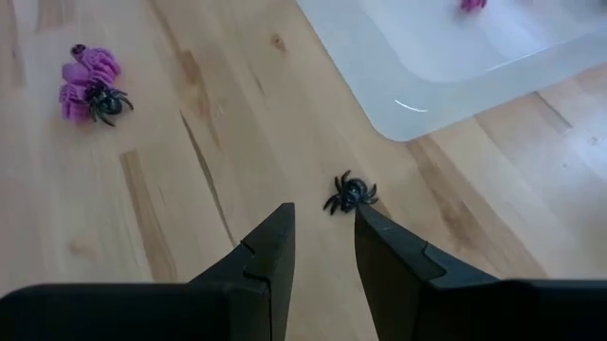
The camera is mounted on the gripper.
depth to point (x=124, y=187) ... 18.0 centimetres.
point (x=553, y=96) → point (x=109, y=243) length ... 29.9 centimetres.
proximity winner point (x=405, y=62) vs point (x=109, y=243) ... Point (x=109, y=243).
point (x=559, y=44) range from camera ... 23.2 centimetres.
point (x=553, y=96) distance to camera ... 21.4 centimetres.
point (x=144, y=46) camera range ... 22.5 centimetres.
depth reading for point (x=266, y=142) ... 19.4 centimetres.
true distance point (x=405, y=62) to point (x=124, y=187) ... 20.4 centimetres.
